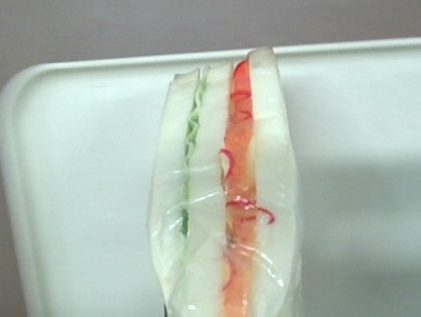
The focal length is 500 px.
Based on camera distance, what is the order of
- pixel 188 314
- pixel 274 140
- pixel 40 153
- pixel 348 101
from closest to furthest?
1. pixel 188 314
2. pixel 274 140
3. pixel 348 101
4. pixel 40 153

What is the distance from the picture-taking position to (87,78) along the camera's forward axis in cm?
28.6

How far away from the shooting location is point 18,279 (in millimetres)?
311

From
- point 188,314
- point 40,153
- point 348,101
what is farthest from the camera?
point 40,153

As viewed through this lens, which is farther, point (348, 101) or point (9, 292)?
point (9, 292)

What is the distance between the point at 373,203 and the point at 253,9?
0.410ft

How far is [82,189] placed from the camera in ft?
0.969

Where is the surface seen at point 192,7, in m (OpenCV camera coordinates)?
(-0.009, -0.080, 0.273)

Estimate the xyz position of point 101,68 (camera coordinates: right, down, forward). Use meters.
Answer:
(-0.059, -0.049, 0.284)

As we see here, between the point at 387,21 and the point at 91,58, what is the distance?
0.530ft

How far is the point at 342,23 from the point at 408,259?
138mm

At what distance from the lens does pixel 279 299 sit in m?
0.135

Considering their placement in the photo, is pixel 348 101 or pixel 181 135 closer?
pixel 181 135

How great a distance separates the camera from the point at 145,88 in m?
0.282

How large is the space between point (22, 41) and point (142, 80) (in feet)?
0.229

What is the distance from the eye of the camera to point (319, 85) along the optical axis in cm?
26.9

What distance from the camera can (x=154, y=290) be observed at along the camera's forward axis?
0.299 m

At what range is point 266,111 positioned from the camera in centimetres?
16.7

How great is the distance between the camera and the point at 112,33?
0.281 m

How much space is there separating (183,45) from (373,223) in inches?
5.72

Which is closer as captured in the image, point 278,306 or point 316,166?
point 278,306

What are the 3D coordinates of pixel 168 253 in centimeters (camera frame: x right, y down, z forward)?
(-1.2, 2.7, 14.4)

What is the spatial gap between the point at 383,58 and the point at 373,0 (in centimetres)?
3.0
